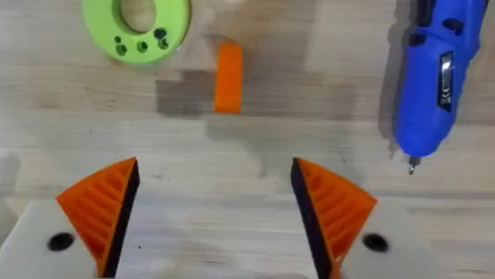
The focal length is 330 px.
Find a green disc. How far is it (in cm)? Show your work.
Pixel: (137, 48)
Edges: (90, 32), (186, 32)
Size in pixels = 186 - 90 = 96 px
Real size ≈ 8.3 cm
Depth = focal length × real size / size in pixels = 330 × 8.3 / 96 = 28.5 cm
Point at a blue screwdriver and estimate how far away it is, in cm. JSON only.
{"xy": [442, 48], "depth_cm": 25.7}
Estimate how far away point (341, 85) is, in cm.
31.2
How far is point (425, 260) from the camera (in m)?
0.11
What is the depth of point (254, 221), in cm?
38.8
